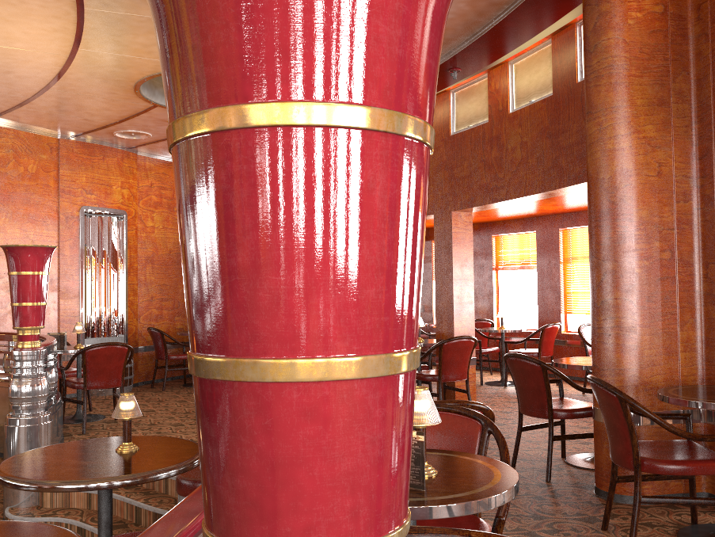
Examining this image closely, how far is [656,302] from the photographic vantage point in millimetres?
4056

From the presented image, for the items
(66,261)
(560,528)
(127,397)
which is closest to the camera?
(127,397)

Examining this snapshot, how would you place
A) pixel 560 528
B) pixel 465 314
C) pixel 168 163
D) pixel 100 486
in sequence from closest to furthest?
pixel 100 486, pixel 560 528, pixel 465 314, pixel 168 163

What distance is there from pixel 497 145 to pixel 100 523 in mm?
4807

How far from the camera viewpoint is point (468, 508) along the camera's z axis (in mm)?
1770

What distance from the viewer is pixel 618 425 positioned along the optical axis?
3308 mm

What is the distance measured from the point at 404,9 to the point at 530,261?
9.76 metres

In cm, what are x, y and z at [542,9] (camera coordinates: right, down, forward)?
(127, -177, 478)

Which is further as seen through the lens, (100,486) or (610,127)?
(610,127)

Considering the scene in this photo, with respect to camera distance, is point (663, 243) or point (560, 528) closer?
point (560, 528)

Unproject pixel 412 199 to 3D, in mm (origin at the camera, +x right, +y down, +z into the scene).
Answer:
(54, -67, 686)

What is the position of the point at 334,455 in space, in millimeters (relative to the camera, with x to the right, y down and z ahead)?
(-21, 170, 643)

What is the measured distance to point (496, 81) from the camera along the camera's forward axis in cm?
654

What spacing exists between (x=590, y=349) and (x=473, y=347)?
2229 mm

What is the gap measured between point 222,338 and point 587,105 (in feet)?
13.3

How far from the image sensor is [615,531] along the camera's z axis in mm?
3571

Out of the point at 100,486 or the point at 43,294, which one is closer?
the point at 100,486

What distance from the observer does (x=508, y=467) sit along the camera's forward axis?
2.10 meters

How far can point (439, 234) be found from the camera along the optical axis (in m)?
7.45

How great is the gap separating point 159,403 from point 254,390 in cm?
784

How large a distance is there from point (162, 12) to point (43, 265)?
5.07 meters

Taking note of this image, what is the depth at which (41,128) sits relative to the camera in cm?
833

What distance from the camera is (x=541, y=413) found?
4622mm
